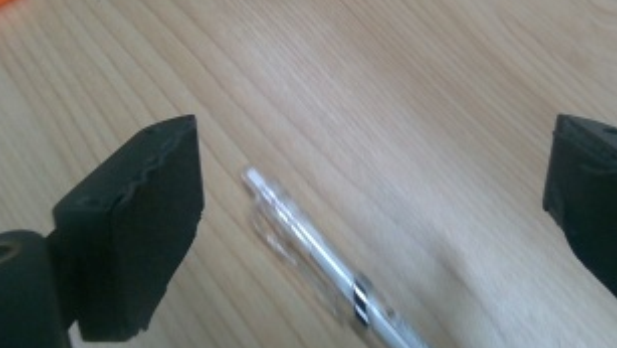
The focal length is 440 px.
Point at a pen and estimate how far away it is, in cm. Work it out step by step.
Position in the image: (286, 230)
Endpoints: (315, 282), (341, 257)
Span in pixels = √((341 - 315)² + (282 - 257)²) = 36 px
True span ≈ 1.2 cm
Depth = focal length · true span / span in pixels = 440 · 1.2 / 36 = 14.7 cm
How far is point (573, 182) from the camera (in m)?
0.09
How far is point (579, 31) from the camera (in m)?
0.19
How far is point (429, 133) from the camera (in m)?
0.17
